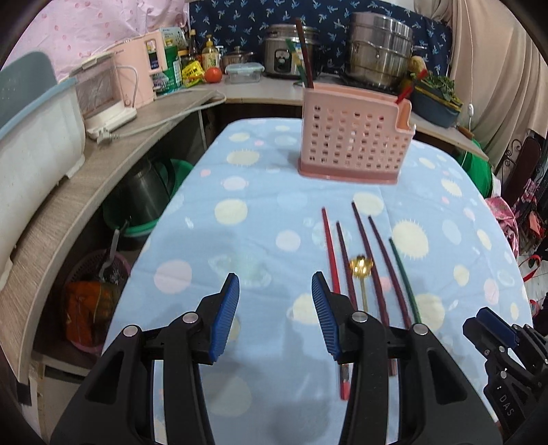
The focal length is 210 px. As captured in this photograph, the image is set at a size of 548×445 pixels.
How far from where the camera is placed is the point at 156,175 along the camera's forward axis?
0.52 meters

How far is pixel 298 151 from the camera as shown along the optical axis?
396mm

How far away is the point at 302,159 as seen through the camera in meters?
0.33

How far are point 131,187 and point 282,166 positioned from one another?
39.4 centimetres

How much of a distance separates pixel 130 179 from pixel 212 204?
330 mm

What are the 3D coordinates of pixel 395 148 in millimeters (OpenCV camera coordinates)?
(193, -118, 284)

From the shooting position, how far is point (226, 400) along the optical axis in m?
0.13

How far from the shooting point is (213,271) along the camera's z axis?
0.22m

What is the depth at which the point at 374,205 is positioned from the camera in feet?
0.97

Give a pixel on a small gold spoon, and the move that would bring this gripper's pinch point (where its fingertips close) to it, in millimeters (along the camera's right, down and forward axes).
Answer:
(360,265), offset (97, 14, 89)

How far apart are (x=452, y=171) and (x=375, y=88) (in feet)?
1.48

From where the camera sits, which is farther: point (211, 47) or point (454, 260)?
point (211, 47)

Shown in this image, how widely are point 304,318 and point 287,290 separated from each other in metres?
0.04

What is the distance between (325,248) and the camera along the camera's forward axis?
24.6cm

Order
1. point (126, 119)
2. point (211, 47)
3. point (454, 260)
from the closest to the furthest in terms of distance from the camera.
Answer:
point (454, 260) < point (126, 119) < point (211, 47)

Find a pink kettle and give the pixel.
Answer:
(137, 77)

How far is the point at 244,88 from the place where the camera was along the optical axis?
24.80 inches

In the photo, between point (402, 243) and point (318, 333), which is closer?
point (318, 333)

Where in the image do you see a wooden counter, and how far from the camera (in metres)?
[113,168], 0.256 metres

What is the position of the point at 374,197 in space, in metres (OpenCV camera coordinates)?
(0.159, -0.039, 0.307)
